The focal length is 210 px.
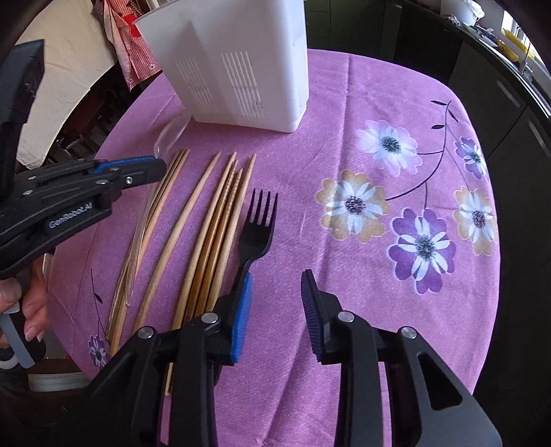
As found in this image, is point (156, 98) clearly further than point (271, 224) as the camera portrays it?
Yes

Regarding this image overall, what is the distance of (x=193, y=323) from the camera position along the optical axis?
0.074 metres

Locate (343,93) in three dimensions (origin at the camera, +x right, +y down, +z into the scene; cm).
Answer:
(8.7, -16.7, 21.6)

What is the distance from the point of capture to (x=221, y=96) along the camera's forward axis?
17.2 cm

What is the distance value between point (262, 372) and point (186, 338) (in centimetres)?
9.9

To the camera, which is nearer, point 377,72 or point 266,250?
point 266,250

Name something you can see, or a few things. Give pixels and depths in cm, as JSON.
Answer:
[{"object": "purple flowered cloth", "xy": [396, 206], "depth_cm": 16.0}, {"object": "chopsticks", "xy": [207, 220], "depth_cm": 17.6}, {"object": "fork", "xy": [258, 224], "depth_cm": 17.1}, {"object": "holder", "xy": [238, 62], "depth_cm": 12.8}]

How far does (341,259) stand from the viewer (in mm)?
152

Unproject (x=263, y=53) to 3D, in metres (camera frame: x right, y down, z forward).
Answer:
(-0.007, -0.125, 0.115)

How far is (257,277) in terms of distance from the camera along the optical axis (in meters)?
0.158

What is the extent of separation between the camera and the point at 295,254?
160 mm

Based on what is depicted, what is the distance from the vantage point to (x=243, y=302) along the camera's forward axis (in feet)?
0.314

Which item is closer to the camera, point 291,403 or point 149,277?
point 291,403

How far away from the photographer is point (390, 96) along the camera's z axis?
0.680 feet

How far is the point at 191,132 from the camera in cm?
22.6

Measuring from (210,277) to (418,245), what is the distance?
172mm

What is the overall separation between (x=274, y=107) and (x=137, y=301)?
22.3 cm

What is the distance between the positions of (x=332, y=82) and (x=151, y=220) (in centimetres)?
27.6
